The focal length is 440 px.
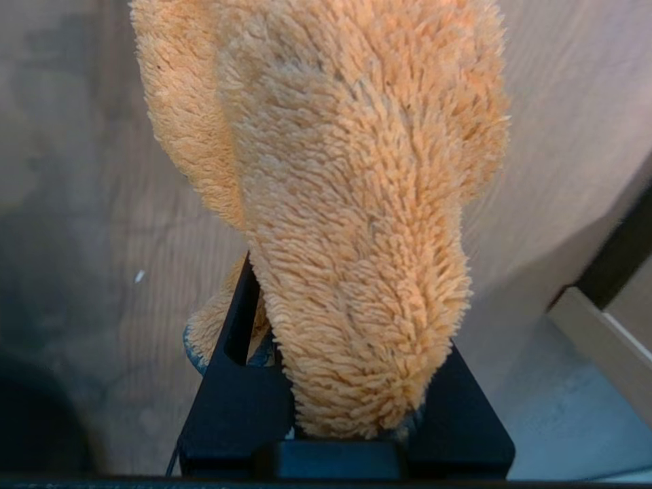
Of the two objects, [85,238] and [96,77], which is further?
[85,238]

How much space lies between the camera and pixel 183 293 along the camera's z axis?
441 millimetres

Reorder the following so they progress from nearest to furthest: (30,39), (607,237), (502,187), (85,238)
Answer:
(30,39), (85,238), (502,187), (607,237)

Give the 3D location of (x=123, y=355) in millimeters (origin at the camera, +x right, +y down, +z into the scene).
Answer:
(-229, 126, 471)

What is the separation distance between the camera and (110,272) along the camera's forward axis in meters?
0.40

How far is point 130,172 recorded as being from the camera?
1.145ft

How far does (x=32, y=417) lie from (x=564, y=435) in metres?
1.02

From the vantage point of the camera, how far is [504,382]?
2.547 ft

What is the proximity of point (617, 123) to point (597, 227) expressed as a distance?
0.15 metres

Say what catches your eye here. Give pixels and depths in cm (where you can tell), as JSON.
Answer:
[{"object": "cloth", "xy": [352, 224]}, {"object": "floor", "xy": [19, 170], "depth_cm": 32.1}]

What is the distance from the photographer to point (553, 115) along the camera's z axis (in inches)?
17.93

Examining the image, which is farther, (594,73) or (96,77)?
(594,73)

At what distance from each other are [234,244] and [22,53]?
229mm

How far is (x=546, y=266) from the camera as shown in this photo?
61.5 centimetres

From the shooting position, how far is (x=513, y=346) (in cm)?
71.3

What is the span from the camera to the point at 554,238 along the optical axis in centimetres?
58.2

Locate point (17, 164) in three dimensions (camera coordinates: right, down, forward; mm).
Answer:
(-243, -63, 318)

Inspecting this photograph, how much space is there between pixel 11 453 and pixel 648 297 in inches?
29.36
